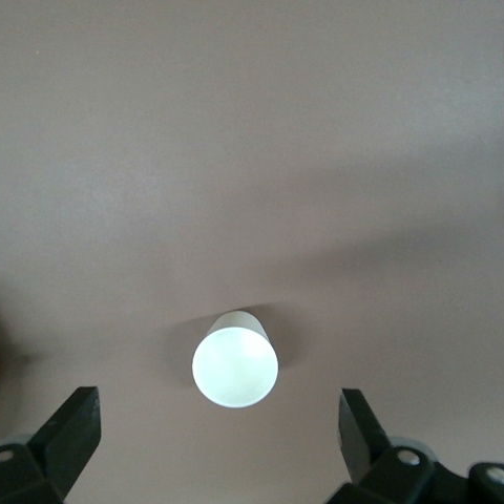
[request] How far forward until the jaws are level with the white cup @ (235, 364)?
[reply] approximately 7.8 inches
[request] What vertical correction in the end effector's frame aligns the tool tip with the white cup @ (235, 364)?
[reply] 2.1 inches down
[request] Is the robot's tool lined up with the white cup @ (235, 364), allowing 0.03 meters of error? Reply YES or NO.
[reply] NO
